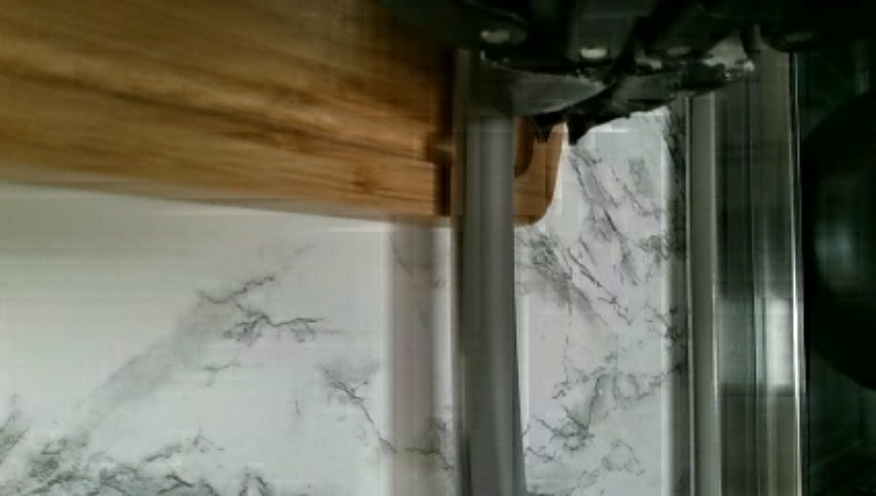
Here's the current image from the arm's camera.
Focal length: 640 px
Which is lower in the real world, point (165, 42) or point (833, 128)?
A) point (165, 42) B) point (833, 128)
A) point (165, 42)

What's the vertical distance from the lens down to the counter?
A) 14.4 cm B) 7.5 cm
A) 14.4 cm

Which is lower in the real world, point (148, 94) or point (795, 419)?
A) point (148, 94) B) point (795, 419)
A) point (148, 94)

